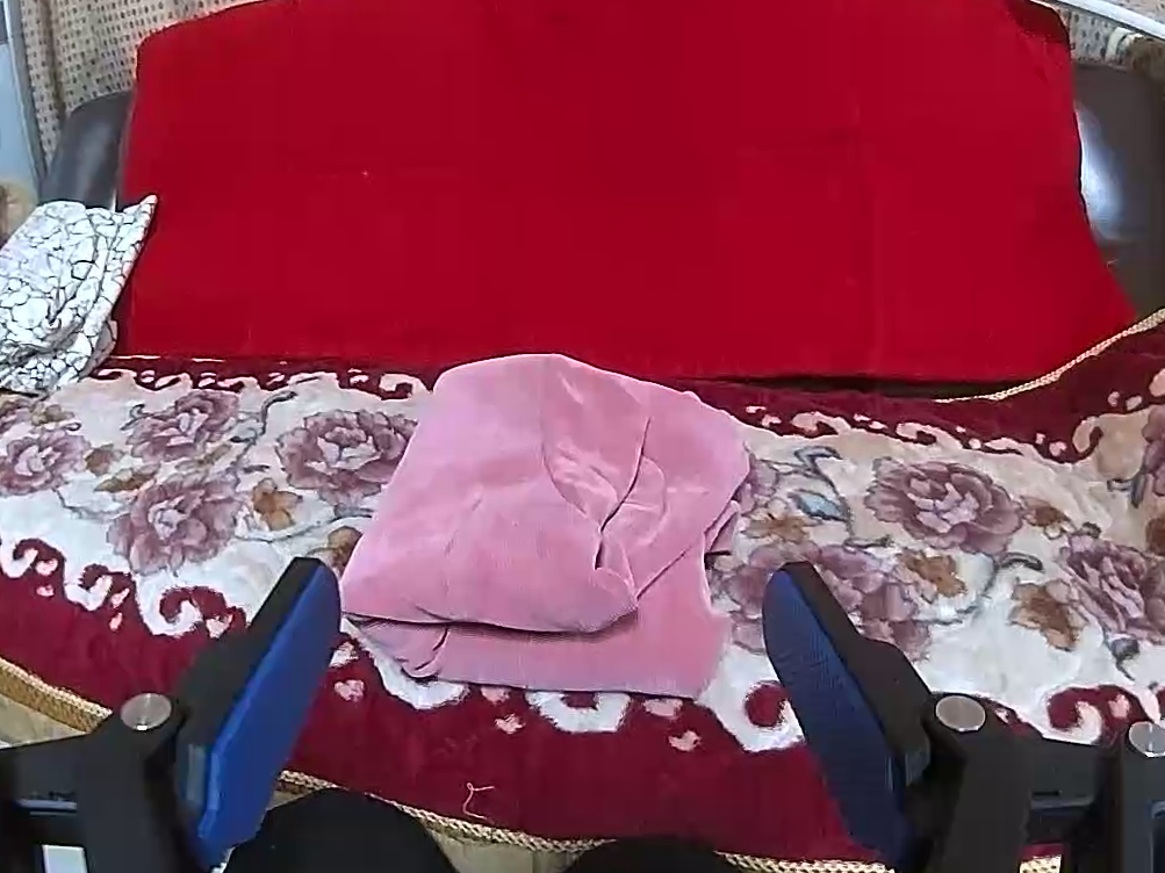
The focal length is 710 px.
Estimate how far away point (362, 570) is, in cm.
39.8
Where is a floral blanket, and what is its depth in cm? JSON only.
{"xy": [1056, 520], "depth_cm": 48.1}
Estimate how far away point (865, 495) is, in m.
0.54
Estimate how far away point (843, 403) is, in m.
0.68
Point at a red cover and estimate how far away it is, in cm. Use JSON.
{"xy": [603, 160], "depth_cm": 80.4}
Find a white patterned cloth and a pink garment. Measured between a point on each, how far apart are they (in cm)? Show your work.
White patterned cloth: pixel (51, 282), depth ≈ 83.4 cm
Pink garment: pixel (556, 520), depth ≈ 38.3 cm
Difference in the image plane ≈ 74.1 cm
Depth difference = 83.4 − 38.3 = 45.1 cm
Distance = √(difference in the image plane² + depth difference²) = √(74.1² + 45.1²) = 86.7 cm
